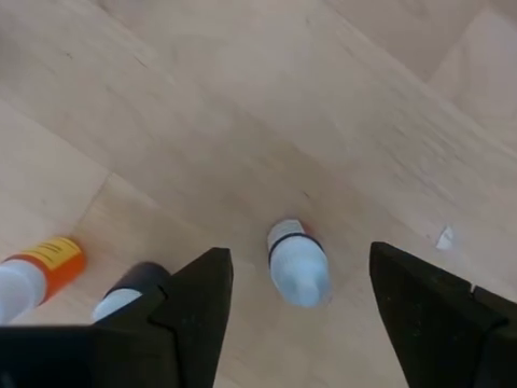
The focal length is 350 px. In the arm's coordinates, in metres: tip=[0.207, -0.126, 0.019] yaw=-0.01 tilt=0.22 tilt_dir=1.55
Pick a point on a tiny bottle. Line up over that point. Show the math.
Tiny bottle: pixel (19, 283)
Spot straight below the gripper: (302, 255)
Error right in the image: about -0.084 m
Error up in the image: about -0.007 m
Image right, in the arm's axes = (cos(yaw), sin(yaw)) = (cos(-0.01), sin(-0.01)) = (1.000, -0.010)
Image up, in the arm's axes = (-sin(yaw), cos(yaw)) = (0.010, 1.000)
Move = error right * image right + error up * image up = -0.084 * (1.000, -0.010) + (-0.007) * (0.010, 1.000) = (-0.084, -0.006) m
Goal = tip + move = (0.207, -0.126) + (-0.084, -0.006) = (0.123, -0.132) m
Distance to move = sqrt((-0.084)^2 + (-0.006)^2) = 0.084 m
Lined up already (within 0.02 m)? 0.084 >= 0.02, so no
